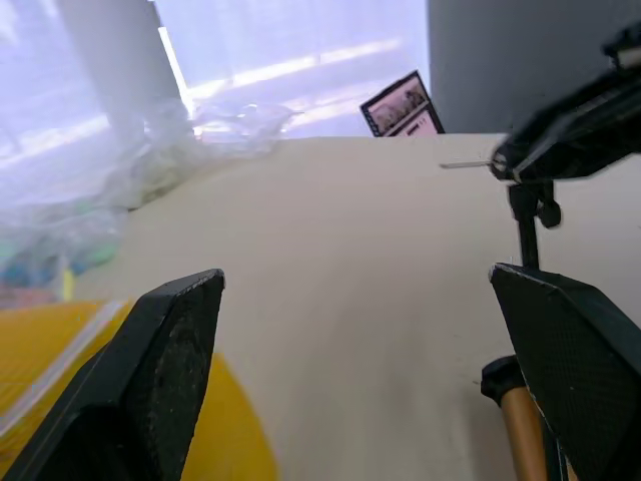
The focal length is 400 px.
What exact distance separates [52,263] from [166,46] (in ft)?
2.139

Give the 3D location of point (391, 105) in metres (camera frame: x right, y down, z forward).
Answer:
(0.147, -0.281, 0.824)

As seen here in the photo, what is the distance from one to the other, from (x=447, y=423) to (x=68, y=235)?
0.464m

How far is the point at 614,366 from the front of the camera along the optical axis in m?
0.060

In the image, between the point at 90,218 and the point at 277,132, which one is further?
the point at 277,132

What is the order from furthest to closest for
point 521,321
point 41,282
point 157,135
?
point 157,135
point 41,282
point 521,321

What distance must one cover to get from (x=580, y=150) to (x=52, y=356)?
198mm

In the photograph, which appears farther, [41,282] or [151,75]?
[151,75]

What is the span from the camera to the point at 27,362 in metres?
0.131

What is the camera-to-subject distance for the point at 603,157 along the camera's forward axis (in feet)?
0.446

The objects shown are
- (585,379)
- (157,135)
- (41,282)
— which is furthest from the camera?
(157,135)

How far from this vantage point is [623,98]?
0.421ft

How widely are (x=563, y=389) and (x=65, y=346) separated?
0.500 feet

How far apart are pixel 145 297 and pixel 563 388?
81 mm

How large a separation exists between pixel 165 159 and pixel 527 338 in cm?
63.2

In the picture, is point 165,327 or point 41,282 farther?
point 41,282

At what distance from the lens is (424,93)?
866 mm

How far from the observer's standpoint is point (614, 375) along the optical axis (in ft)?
0.198

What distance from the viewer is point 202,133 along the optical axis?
69.5 centimetres

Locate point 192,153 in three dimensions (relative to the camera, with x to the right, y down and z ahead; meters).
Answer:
(-0.209, -0.142, 0.647)

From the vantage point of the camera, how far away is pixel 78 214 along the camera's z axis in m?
0.534

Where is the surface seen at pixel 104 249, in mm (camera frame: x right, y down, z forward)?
(-258, 10, 471)

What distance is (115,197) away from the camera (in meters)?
0.567
